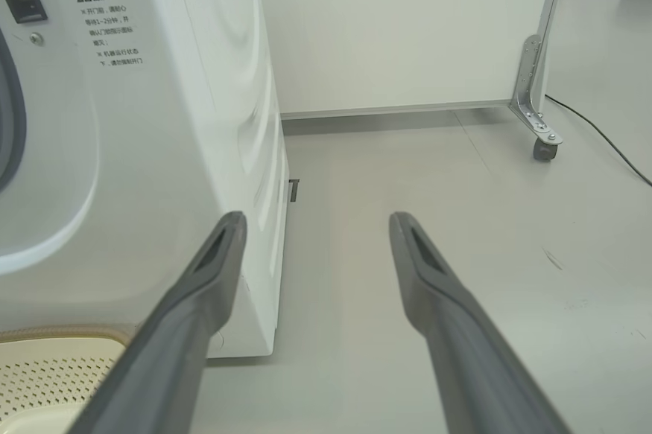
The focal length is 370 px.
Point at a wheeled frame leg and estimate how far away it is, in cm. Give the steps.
Position in the image: (523, 106)
Endpoints: (521, 54), (543, 161)
Span in pixels = sqrt((543 - 521)^2 + (161 - 54)^2) = 109 px
Physical span: about 24.2 cm
Depth = focal length * physical span / span in pixels = 370 * 24.2 / 109 = 82.1 cm
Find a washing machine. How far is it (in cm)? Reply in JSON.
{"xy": [53, 112], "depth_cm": 27.1}
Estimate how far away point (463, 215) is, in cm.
67.8
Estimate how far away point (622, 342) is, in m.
0.463
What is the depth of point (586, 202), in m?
0.675
